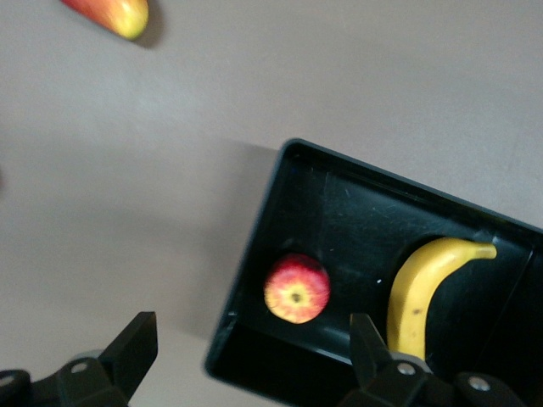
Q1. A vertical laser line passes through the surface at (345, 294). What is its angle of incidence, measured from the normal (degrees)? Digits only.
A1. 0

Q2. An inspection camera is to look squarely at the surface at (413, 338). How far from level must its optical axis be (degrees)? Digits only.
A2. 83

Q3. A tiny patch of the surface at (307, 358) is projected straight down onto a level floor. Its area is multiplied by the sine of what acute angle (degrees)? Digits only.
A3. 6

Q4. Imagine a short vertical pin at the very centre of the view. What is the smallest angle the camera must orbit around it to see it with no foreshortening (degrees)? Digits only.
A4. 82

